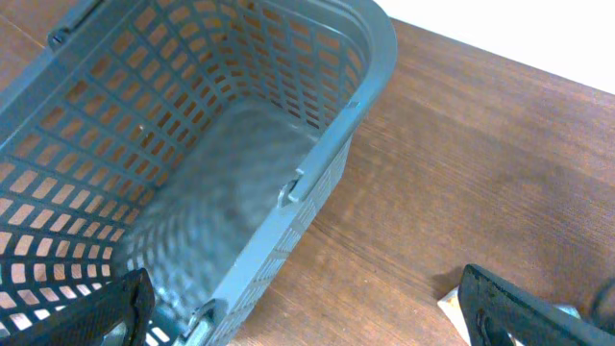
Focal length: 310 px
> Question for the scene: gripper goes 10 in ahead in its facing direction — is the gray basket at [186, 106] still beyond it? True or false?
true
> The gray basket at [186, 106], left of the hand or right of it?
left
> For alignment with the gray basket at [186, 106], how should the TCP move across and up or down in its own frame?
left 7.1 in, down 1.6 in
